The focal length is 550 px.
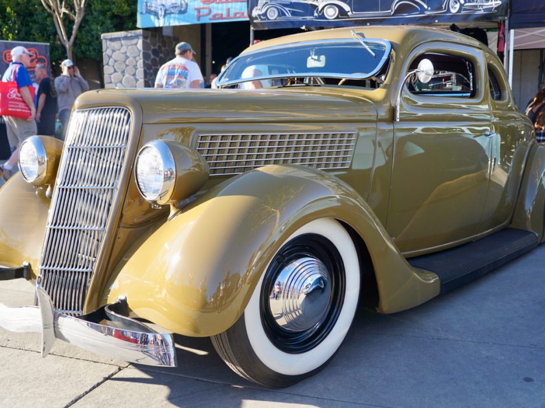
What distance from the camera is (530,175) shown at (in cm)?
414

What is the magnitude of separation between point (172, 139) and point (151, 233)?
0.41 metres

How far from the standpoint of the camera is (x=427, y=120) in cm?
325

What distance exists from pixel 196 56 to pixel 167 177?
1380 centimetres

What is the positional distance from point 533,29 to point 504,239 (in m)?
11.0

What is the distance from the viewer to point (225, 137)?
8.20 feet

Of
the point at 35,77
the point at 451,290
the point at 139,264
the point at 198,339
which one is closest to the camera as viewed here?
the point at 139,264

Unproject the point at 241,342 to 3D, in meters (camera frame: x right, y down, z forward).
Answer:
(-0.12, 0.53, 2.10)

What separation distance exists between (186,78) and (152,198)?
4537 millimetres

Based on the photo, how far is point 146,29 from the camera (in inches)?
506

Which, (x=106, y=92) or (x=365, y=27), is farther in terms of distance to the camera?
(x=365, y=27)

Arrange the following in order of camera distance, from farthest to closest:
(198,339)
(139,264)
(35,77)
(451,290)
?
(35,77) → (451,290) → (198,339) → (139,264)

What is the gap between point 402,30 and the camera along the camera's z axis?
133 inches

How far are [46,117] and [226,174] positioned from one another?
27.0ft

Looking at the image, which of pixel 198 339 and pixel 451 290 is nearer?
pixel 198 339

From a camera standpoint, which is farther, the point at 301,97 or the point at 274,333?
the point at 301,97

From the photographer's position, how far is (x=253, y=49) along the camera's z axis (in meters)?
3.96

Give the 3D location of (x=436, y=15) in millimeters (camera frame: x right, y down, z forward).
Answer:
(2215, -2546, 7445)

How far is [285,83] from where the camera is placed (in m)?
3.63

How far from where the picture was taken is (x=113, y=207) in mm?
2282

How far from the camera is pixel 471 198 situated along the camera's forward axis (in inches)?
144

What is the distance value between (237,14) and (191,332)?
1001cm

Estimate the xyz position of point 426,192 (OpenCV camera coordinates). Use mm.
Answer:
(923, -71, 3294)
